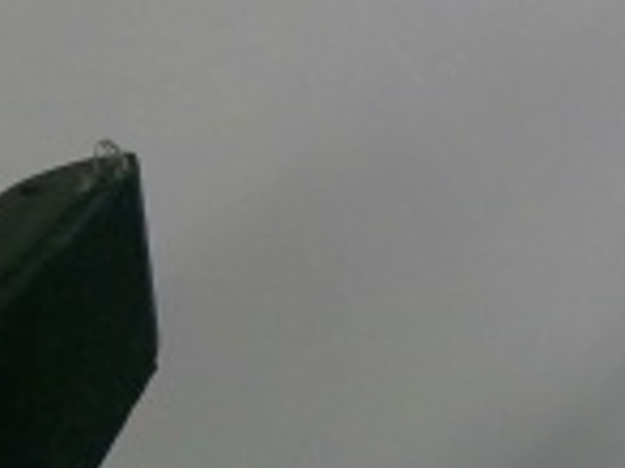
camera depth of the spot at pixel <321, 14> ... 0.23 meters.
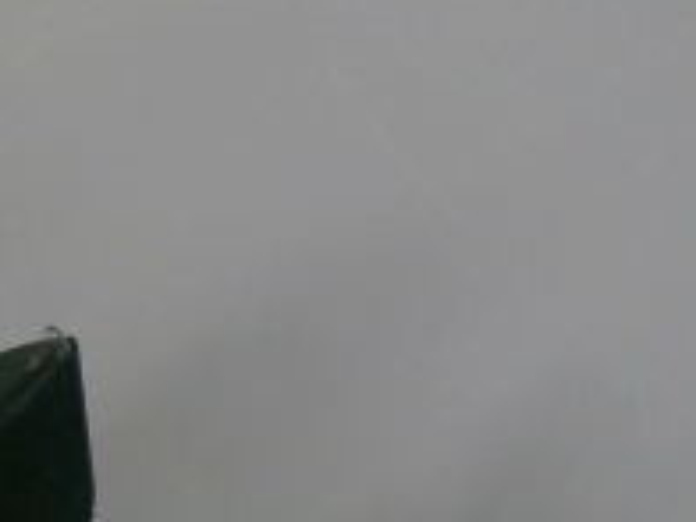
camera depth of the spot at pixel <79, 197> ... 0.24 meters.
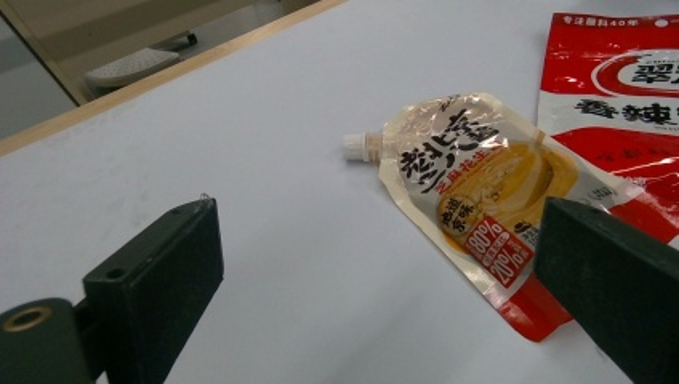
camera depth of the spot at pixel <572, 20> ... 0.30 meters.
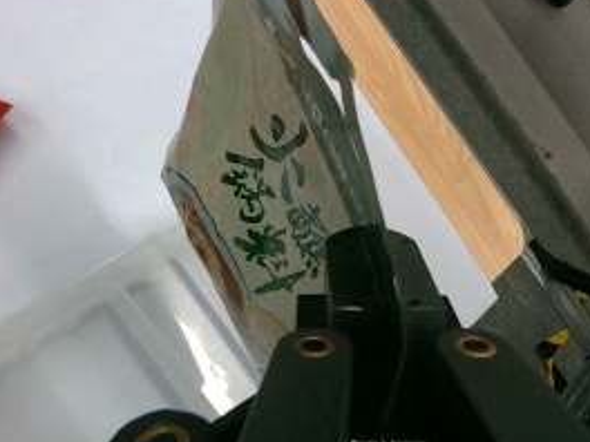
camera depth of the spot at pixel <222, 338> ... 0.32 meters.
